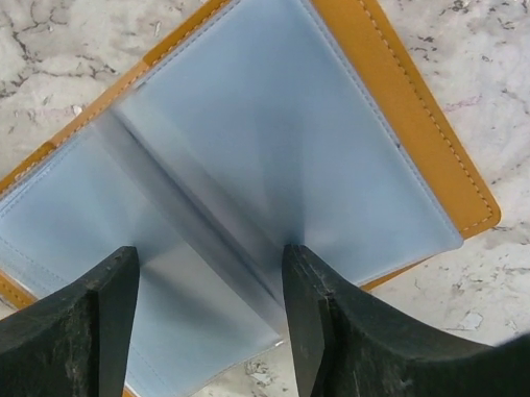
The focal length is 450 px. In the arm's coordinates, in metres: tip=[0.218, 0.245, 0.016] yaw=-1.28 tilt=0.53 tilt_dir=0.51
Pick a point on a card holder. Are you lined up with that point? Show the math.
Card holder: pixel (267, 139)
Spot straight below the gripper: (213, 251)
Gap right in the picture ≈ 0.017 m
Gap up in the picture ≈ 0.039 m
Picture right, in the arm's axes = (cos(yaw), sin(yaw)) = (cos(-1.28), sin(-1.28)) = (0.287, -0.958)
Picture up, in the arm's axes = (-sin(yaw), cos(yaw)) = (0.958, 0.287)
Move = gap right × picture right + gap up × picture up = 0.017 × (0.287, -0.958) + 0.039 × (0.958, 0.287) = (0.042, -0.005) m
New position = tip + move = (0.218, 0.245) + (0.042, -0.005) = (0.260, 0.240) m
Distance to move = √(0.042² + (-0.005)²) = 0.042 m
Lined up (within 0.02 m)? 0.042 ≥ 0.02, so no
